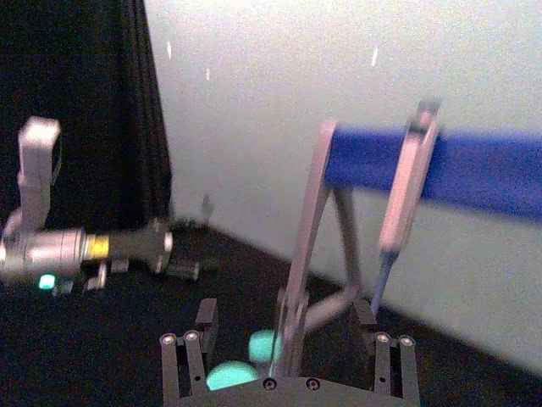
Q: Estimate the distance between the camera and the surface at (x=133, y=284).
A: 0.574 m
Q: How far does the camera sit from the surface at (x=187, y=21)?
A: 0.793 m
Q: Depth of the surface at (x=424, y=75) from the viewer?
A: 0.417 m
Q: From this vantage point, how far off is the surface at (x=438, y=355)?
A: 0.403 m
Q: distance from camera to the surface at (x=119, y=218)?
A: 1.005 m
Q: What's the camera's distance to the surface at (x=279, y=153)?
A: 0.649 m
